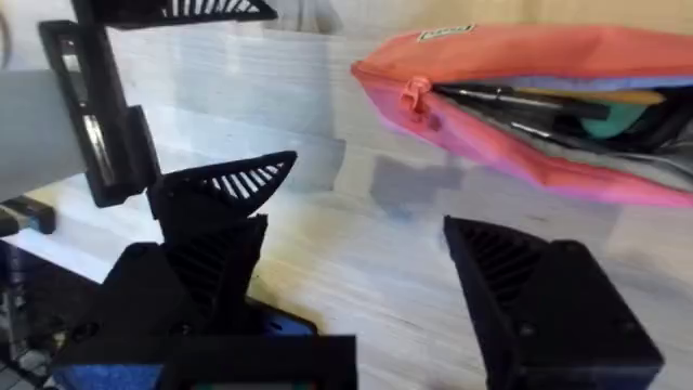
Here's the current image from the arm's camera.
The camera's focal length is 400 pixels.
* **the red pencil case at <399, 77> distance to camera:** 240 mm
